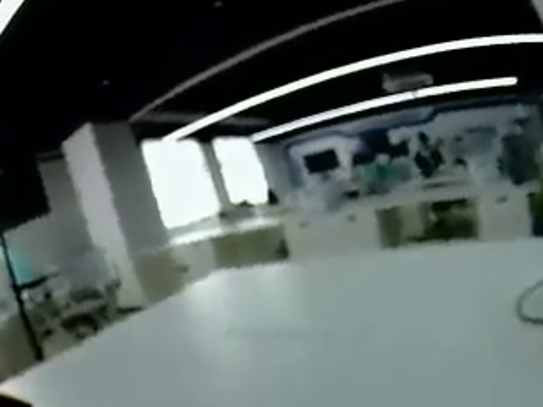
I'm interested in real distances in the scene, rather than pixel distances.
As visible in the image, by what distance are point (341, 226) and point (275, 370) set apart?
2.281 metres

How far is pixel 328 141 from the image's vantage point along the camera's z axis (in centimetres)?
492.7

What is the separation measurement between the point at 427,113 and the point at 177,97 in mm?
3080

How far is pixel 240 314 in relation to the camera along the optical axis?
0.815 metres

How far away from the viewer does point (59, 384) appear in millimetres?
562

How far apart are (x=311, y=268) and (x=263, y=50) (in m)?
3.411

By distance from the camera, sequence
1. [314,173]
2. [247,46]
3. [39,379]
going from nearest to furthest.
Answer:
[39,379] → [247,46] → [314,173]

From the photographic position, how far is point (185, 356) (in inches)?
24.24

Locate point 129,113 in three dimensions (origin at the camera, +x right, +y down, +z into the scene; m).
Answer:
(-1.622, -1.158, 4.226)

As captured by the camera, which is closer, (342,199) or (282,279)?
(282,279)

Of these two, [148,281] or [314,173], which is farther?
[314,173]

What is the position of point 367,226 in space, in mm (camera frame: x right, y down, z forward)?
(697, 136, 2660)

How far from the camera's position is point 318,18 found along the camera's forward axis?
3.637 meters

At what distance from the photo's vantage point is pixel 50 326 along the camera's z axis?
191.1cm

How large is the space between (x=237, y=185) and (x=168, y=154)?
1055 mm

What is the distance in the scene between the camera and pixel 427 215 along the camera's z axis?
330.1cm

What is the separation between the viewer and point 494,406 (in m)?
0.318

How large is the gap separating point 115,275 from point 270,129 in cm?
324.2

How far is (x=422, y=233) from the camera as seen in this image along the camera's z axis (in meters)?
3.311

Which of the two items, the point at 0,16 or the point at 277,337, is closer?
the point at 277,337

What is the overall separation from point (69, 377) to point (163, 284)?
9.875ft

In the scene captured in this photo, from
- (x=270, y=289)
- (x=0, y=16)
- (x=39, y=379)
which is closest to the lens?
(x=39, y=379)

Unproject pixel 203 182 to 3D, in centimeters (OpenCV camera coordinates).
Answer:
(-91.5, -29.8, 510.0)
